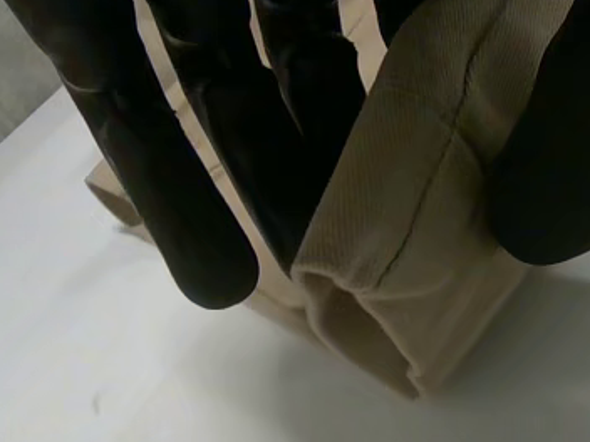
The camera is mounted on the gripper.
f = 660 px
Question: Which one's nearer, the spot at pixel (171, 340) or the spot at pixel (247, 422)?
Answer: spot at pixel (247, 422)

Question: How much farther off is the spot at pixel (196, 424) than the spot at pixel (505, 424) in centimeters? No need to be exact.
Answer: 6

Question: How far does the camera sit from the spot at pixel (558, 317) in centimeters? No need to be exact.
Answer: 23

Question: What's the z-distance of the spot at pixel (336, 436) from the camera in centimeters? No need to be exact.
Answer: 24

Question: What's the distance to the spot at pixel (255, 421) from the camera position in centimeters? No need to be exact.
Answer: 26

